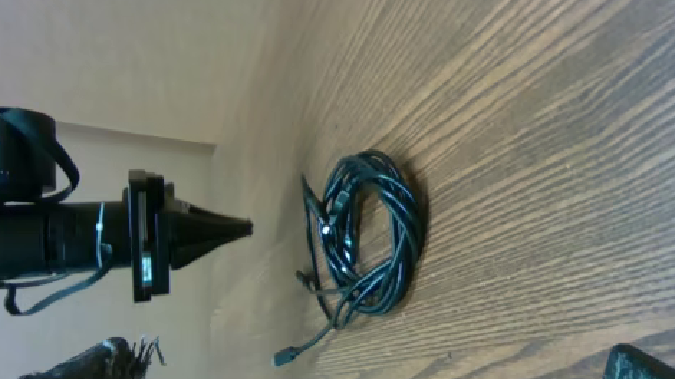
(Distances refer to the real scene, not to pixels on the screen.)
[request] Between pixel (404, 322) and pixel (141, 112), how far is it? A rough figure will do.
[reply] 84 cm
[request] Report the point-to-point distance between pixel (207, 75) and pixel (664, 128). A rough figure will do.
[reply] 82 cm
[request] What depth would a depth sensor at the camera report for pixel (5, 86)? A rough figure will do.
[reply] 88 cm
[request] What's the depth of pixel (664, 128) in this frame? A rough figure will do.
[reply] 15 cm
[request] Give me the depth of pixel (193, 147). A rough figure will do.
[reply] 116 cm
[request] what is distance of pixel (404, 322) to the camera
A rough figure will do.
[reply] 30 cm
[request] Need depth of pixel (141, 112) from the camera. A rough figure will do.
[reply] 97 cm
